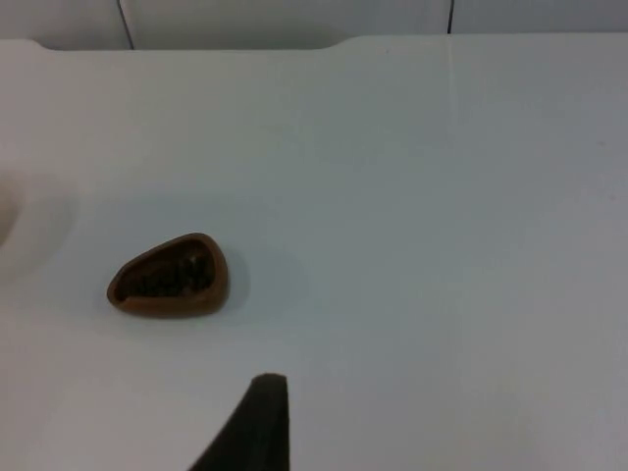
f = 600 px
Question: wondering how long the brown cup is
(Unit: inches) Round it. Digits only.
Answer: 4

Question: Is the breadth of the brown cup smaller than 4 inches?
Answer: Yes

